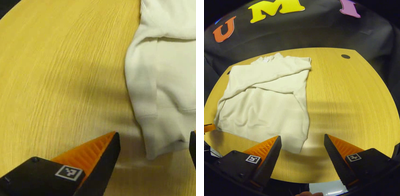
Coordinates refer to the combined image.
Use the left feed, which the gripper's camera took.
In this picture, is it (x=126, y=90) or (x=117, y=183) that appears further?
(x=126, y=90)

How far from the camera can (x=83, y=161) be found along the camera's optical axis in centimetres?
10.5

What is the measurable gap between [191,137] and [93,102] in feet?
0.376

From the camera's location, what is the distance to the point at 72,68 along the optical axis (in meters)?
0.198

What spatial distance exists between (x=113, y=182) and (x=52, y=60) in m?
0.185

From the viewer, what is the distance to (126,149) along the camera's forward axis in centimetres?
15.7

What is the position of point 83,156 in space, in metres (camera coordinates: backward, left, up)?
(-0.113, 0.015, -0.051)

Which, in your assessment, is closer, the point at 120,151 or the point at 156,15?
the point at 120,151

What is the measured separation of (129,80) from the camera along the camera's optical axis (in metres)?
0.179

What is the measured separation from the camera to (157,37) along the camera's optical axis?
189 millimetres

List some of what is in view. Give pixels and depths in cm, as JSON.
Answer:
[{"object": "tabletop", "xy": [45, 66], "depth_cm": 20.3}]

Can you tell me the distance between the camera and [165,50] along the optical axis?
187mm

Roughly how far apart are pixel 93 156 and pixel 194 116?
12.2 centimetres

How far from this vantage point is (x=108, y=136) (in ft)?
0.476

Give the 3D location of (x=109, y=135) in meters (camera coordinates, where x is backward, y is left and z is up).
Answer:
(-0.146, -0.009, -0.041)

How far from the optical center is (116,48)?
20.4cm

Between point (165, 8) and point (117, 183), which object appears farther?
point (165, 8)

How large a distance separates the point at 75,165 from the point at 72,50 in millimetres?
168
